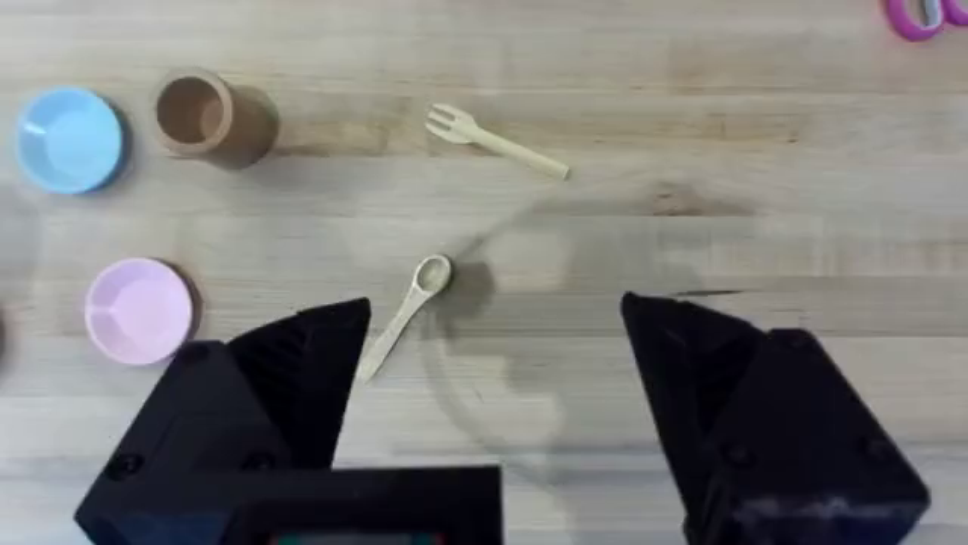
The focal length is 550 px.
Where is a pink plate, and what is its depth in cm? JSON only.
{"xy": [136, 309], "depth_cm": 41.4}
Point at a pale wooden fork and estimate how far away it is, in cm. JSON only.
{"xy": [493, 141], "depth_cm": 41.3}
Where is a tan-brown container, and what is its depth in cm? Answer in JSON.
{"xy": [198, 115], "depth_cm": 40.4}
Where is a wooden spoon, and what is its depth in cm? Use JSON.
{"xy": [403, 315], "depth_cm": 41.5}
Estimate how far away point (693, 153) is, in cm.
41.7
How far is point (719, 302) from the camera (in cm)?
41.6
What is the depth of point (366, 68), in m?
0.42
